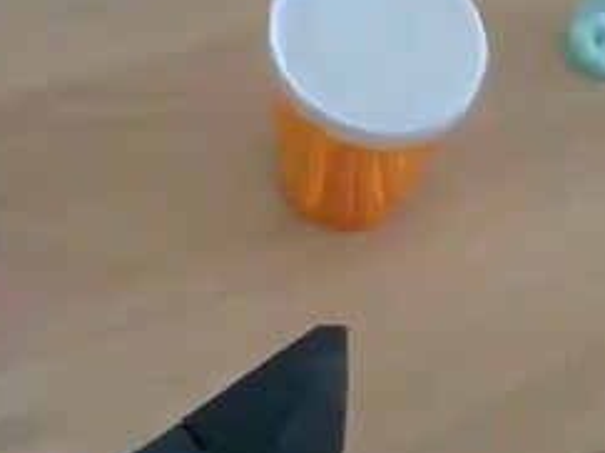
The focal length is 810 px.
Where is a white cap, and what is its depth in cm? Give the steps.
Location: (374, 26)
Edge pixels: (272, 44), (486, 44)
Size in the image = 486 − 272 = 214 px
True size ≈ 4.5 cm
Depth = focal length × true size ÷ size in the image = 810 × 4.5 ÷ 214 = 17.0 cm
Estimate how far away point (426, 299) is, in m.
0.219
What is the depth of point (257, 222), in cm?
21.8
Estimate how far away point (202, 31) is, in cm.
23.4
